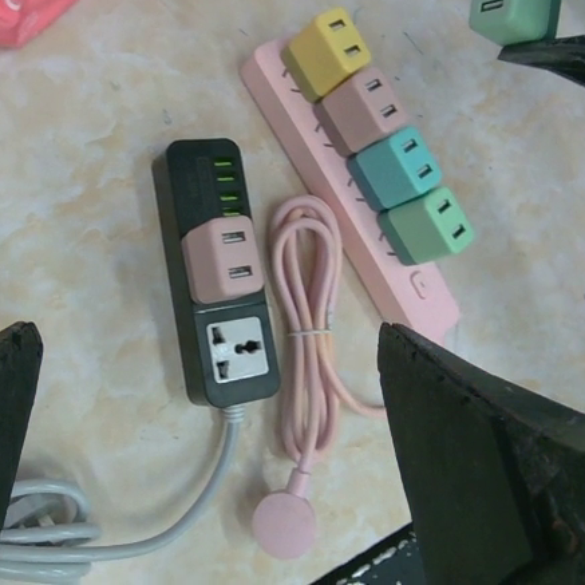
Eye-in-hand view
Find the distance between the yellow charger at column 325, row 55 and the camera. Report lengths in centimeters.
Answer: 34.8 cm
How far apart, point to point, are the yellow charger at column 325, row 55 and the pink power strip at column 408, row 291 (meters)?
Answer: 0.163 m
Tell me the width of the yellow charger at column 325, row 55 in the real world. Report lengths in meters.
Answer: 0.047 m
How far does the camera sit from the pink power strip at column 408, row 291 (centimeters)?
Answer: 38.8 cm
